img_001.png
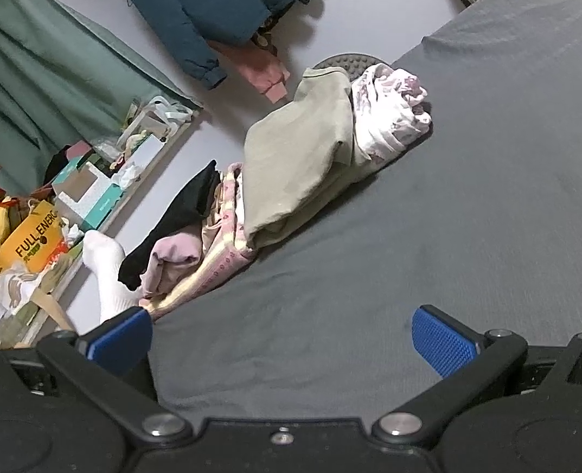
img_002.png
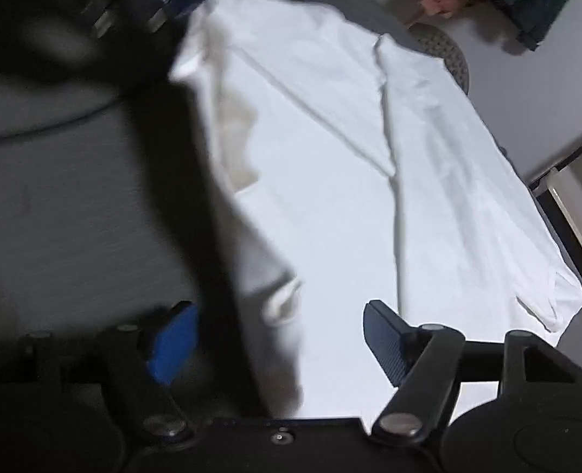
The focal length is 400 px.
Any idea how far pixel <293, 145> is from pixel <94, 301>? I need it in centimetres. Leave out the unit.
15.4
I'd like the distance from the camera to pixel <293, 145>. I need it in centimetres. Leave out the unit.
24.8
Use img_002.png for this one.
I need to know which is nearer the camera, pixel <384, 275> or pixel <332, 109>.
pixel <384, 275>
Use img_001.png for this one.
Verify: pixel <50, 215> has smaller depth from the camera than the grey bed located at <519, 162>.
no
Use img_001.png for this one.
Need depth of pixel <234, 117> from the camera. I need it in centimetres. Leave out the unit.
156.9
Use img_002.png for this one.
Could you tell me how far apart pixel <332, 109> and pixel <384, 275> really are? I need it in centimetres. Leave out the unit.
13.8
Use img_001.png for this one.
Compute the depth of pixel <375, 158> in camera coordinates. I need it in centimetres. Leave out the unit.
35.6
